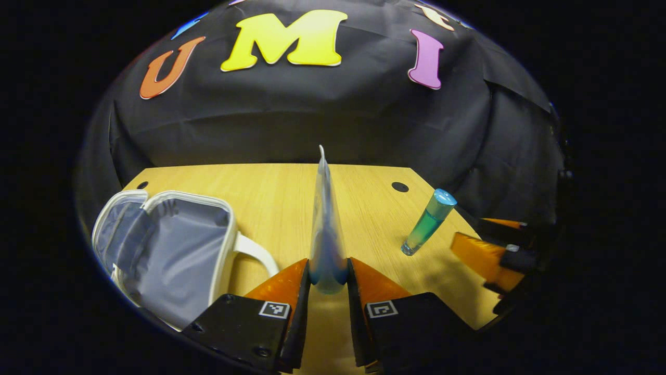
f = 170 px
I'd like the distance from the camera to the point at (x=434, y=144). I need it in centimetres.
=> approximately 51.1 cm
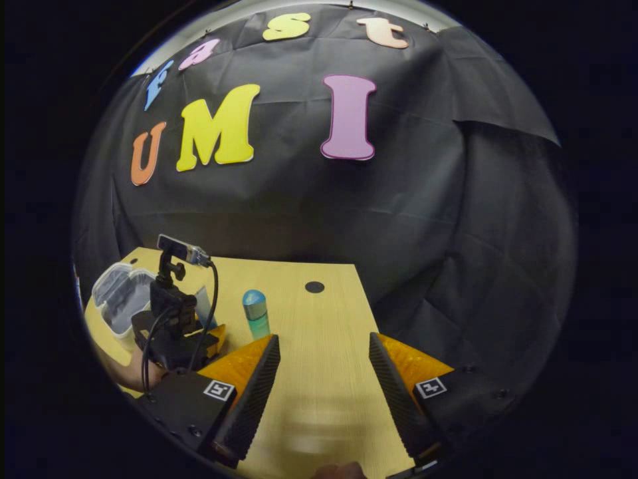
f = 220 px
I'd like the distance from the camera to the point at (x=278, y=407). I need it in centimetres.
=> approximately 26.6 cm
